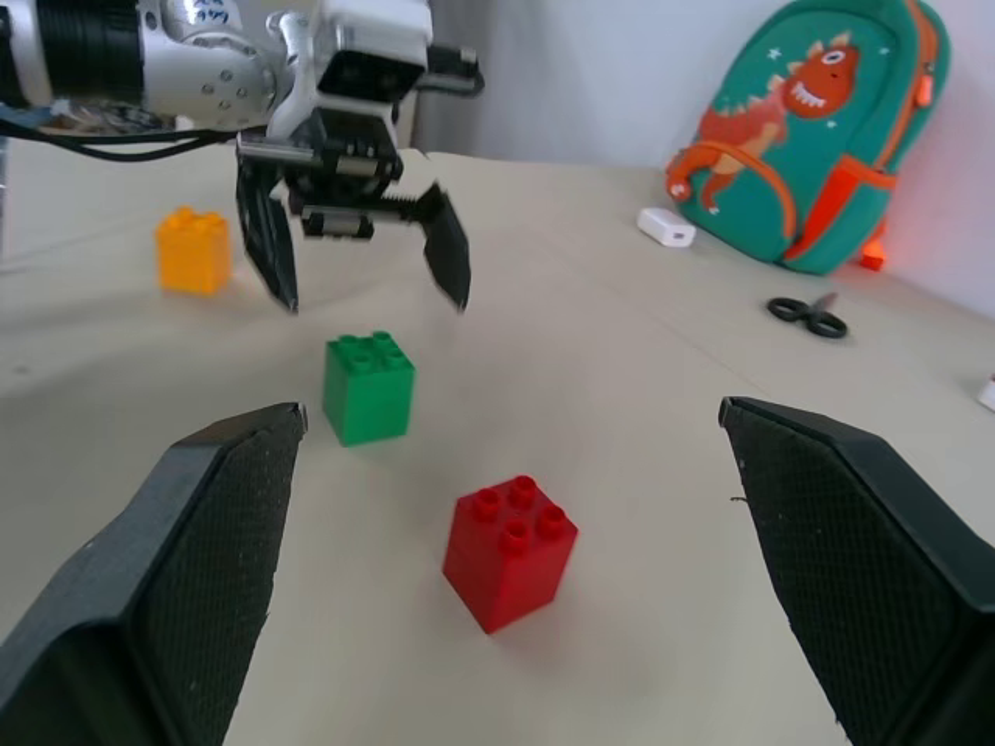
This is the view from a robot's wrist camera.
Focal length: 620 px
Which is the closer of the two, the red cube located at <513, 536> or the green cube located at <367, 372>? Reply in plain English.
The closer one is the red cube.
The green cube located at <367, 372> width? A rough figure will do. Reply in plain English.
About 41mm across.
